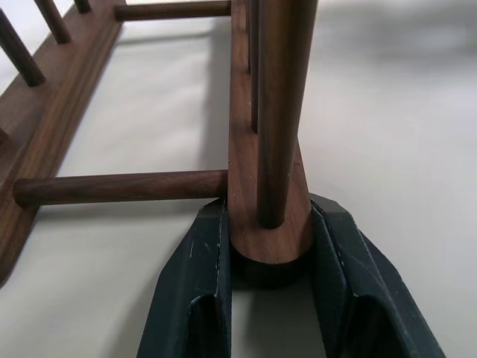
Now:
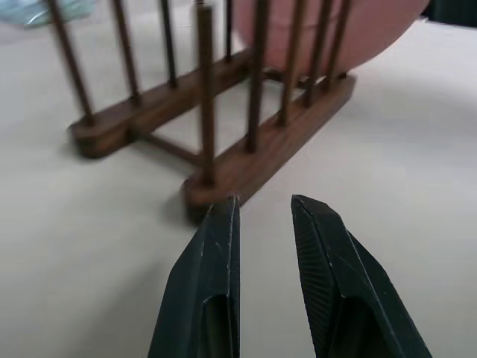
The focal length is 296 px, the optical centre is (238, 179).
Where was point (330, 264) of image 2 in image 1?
on the gripper
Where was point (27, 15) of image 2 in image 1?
out of view
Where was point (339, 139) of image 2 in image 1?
[342, 66]
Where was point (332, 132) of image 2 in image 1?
[328, 58]
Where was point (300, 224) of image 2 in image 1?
on the gripper
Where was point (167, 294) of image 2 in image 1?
on the gripper
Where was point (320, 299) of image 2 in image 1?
on the gripper
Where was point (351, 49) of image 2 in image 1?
out of view
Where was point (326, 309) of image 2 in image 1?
on the gripper
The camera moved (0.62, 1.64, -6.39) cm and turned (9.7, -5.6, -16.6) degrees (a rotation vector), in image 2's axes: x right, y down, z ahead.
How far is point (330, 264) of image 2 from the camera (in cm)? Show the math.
In image 1: it moves with the camera, so can't triangulate
Depth: about 6.5 cm
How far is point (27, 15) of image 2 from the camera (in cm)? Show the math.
In image 1: out of view, so can't triangulate
Depth: about 42.4 cm
